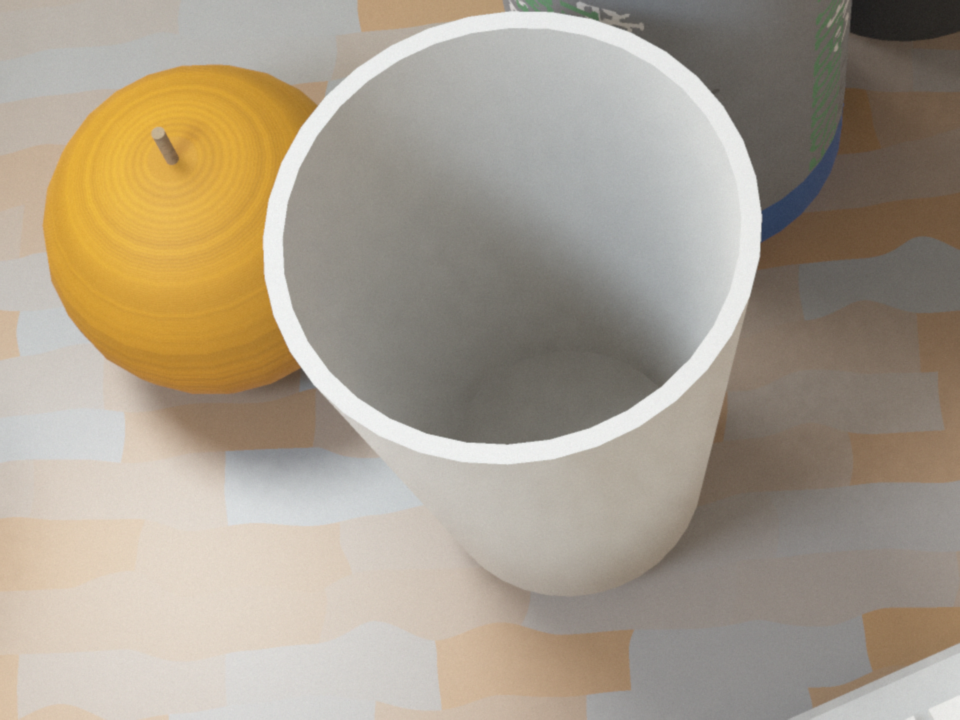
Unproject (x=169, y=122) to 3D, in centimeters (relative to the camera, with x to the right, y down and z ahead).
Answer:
(-5.8, -4.5, 39.3)

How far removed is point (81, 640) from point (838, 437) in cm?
15.6

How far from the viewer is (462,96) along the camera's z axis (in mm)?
347

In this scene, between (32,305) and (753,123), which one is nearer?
(753,123)

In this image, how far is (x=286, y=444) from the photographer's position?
0.430 meters

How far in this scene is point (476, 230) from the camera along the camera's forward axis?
38.1 centimetres

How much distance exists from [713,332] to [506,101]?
0.064 meters

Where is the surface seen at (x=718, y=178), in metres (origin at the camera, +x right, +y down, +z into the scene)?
(0.037, -0.028, 0.329)

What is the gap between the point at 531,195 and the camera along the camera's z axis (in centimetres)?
37.5

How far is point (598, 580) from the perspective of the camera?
39.9cm

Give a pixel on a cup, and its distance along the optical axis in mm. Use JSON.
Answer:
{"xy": [524, 284], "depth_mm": 402}

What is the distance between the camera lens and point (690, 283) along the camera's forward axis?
370mm

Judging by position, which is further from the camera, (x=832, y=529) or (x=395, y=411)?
(x=832, y=529)

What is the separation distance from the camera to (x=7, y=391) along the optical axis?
17.43 inches

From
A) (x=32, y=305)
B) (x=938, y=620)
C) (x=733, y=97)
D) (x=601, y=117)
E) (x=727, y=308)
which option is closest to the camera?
(x=727, y=308)

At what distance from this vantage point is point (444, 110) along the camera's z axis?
348mm

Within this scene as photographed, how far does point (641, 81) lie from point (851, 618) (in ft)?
0.411

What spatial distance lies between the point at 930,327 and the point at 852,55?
6.5 cm
